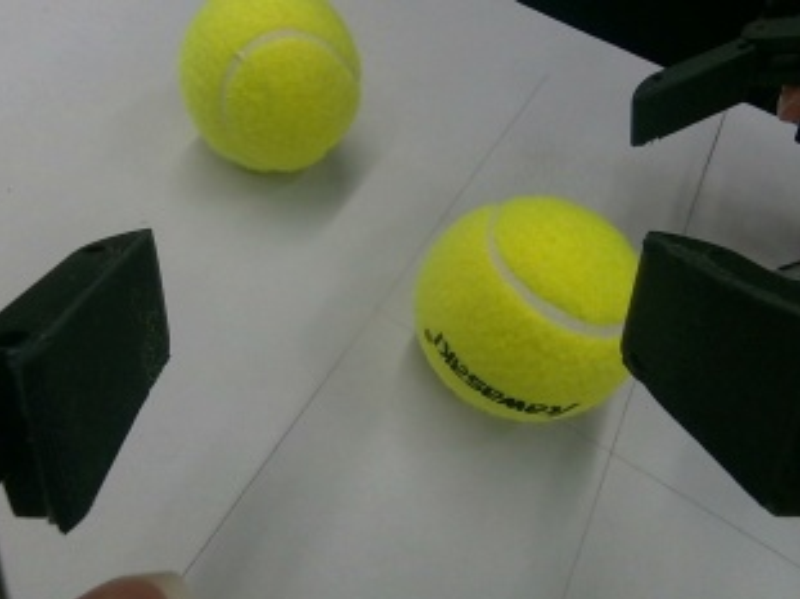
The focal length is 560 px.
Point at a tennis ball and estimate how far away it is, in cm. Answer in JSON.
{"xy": [528, 268], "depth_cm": 14.1}
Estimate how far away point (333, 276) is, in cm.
20.5
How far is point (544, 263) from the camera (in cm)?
14.1
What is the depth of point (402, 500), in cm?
16.5
